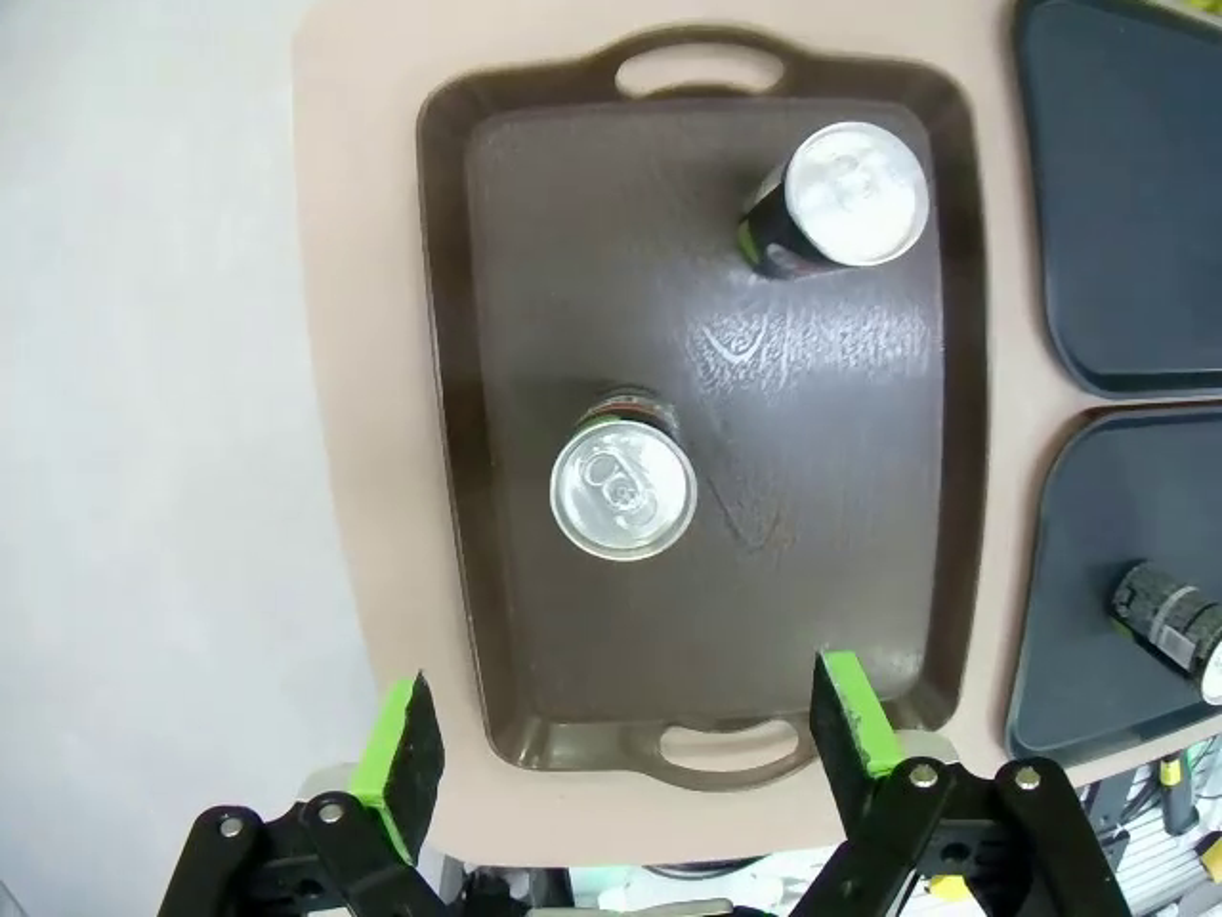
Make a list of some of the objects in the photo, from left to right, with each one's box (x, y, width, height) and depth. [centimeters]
- brown plastic tray: [418, 27, 569, 762]; 33.8 cm
- black beverage can: [550, 388, 147, 174]; 24.8 cm
- black beverage can: [737, 122, 193, 157]; 22.0 cm
- dark blue tray: [1006, 407, 216, 357]; 35.7 cm
- dark blue tray: [1014, 0, 208, 397]; 30.1 cm
- black beverage can: [1113, 562, 109, 143]; 31.0 cm

